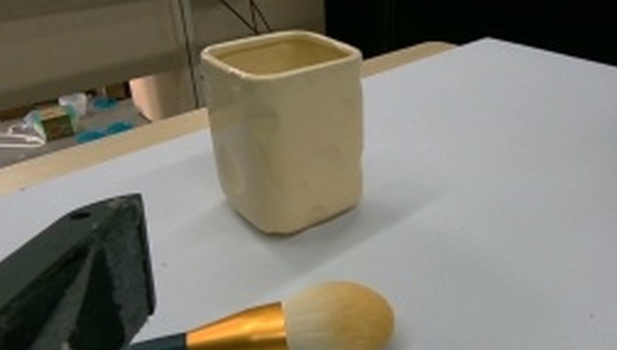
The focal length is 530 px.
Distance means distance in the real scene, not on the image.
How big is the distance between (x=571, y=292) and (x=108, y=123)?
199.4 cm

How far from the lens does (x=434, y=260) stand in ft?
1.01

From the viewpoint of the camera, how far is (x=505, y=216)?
34.4 centimetres

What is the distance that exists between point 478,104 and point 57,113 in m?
1.87

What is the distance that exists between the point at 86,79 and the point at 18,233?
132.1cm

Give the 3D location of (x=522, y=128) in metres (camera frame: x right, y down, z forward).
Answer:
(0.195, -0.042, 0.466)

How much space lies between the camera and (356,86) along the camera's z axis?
316 mm

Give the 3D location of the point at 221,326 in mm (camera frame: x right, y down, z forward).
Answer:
(-39, 69, 246)

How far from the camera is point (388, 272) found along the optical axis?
11.84 inches

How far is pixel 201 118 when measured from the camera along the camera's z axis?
57.1 cm

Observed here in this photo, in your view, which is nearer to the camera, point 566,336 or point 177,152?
point 566,336

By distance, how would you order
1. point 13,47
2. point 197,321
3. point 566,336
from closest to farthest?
point 566,336 < point 197,321 < point 13,47

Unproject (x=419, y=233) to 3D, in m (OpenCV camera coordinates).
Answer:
(0.071, 0.037, 0.332)

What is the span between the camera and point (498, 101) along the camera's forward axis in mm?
524

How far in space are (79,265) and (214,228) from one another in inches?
11.04

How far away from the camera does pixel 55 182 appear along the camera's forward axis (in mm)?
425

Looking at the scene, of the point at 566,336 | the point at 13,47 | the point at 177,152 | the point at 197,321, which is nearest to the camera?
the point at 566,336

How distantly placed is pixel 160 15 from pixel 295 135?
4.781 ft

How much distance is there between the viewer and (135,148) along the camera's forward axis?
516mm

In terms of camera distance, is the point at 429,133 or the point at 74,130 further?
the point at 74,130

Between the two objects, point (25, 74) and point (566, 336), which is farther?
point (25, 74)

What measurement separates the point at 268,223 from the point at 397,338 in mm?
110

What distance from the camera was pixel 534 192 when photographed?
0.37 meters
